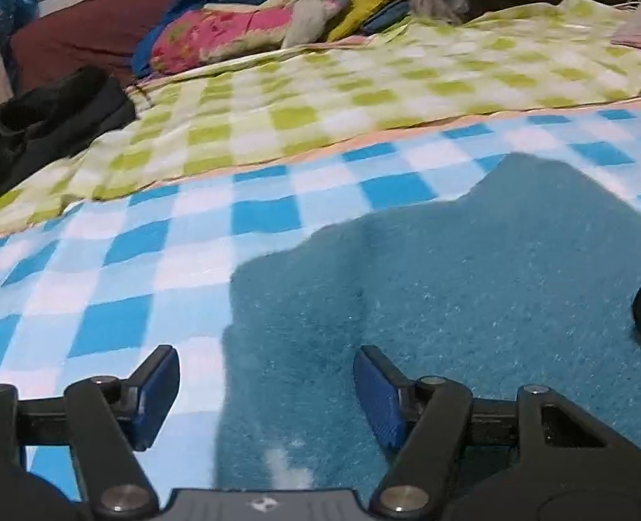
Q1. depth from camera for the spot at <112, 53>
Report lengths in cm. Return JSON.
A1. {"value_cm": 169.3}

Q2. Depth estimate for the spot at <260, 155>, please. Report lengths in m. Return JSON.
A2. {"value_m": 0.501}

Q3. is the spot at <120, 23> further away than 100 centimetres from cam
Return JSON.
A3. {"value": true}

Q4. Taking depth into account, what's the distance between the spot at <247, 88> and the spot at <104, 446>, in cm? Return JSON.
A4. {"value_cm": 80.3}

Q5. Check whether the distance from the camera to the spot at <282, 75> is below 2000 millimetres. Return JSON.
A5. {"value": true}

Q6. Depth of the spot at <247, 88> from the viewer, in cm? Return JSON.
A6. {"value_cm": 79.6}

